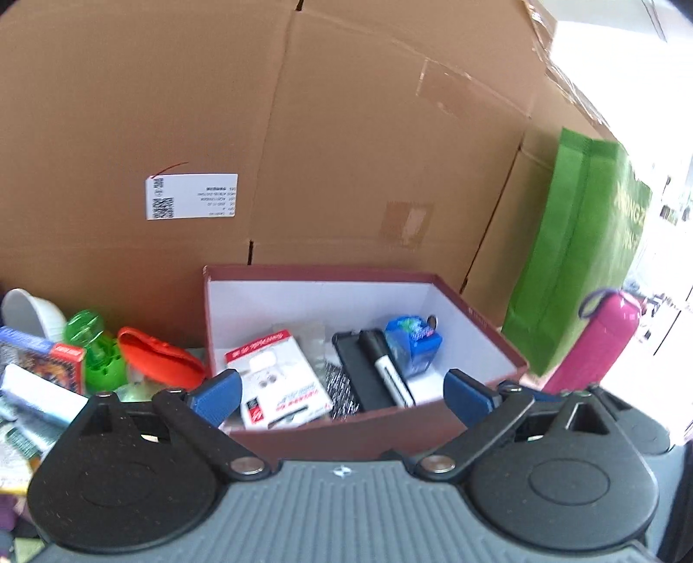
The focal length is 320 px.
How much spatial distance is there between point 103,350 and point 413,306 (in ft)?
1.19

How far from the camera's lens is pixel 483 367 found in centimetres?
32.0

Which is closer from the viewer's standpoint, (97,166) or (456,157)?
(97,166)

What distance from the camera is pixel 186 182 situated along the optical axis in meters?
0.23

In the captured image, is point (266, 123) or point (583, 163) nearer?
point (266, 123)

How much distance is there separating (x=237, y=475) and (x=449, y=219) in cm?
38.1

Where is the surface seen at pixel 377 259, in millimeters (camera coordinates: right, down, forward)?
(42, -41, 367)

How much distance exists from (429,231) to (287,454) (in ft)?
0.97

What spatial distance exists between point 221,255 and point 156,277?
0.07m

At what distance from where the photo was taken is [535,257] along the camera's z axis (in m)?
0.40

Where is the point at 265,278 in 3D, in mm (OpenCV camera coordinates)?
(-75, -16, 311)

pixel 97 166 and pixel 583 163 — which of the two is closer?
pixel 97 166

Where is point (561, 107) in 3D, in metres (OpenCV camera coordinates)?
(0.331, -0.282, 0.336)

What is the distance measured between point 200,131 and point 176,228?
85mm

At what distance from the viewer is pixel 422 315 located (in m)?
0.41

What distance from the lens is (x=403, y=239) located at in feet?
1.20

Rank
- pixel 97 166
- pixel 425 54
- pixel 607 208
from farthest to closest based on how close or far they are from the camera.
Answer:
pixel 607 208 > pixel 425 54 > pixel 97 166

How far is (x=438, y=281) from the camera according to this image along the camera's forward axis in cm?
39.2

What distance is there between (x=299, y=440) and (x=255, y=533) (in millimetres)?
142

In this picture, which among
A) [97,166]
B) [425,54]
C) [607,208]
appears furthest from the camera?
[607,208]

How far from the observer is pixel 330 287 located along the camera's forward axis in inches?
13.67

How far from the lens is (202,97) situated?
19.1 cm

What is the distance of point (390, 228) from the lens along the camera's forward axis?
0.35 metres
